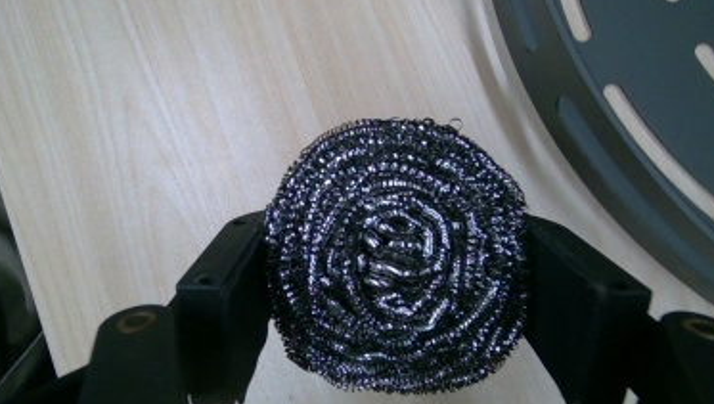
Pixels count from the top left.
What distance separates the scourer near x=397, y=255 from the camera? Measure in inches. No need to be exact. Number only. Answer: 3
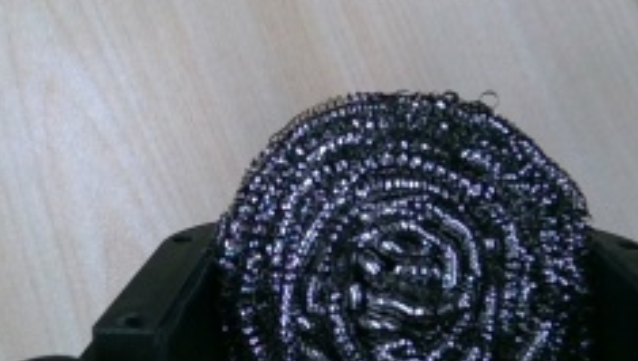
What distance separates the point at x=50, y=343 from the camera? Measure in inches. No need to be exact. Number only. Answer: 6
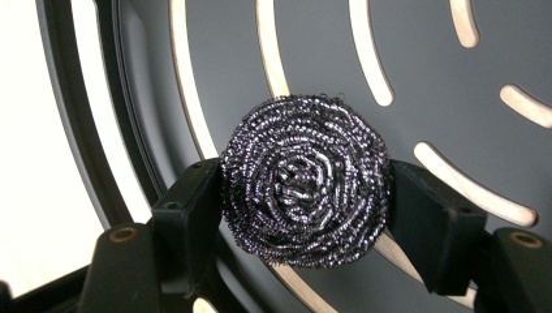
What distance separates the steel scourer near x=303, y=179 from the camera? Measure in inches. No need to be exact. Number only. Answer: 3
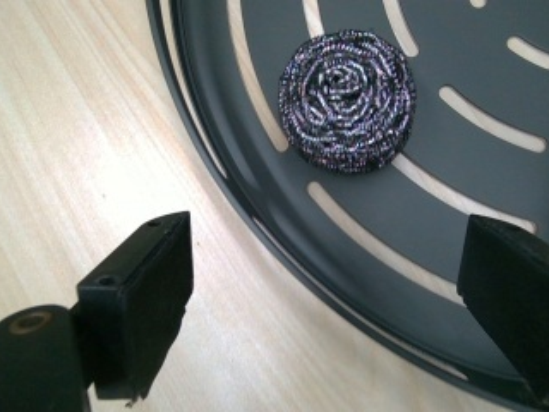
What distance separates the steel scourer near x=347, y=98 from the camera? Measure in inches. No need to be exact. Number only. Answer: 6
